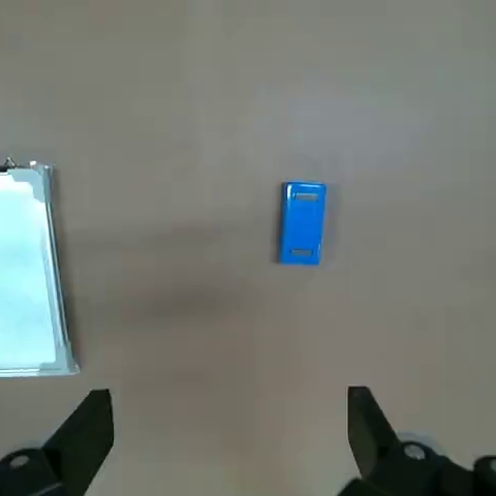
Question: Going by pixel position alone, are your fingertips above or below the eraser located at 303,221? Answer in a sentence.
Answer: The fingertips appear below the eraser located at 303,221 in the picture.

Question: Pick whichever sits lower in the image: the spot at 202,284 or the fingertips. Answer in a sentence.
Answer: The fingertips are lower in the image.

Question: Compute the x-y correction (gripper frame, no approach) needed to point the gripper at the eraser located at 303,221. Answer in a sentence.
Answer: The in-plane displacement from the gripper axis to the eraser located at 303,221 amounts to 6.9 cm right and 4.8 cm up.

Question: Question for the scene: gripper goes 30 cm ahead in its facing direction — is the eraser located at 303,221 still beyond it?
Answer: yep

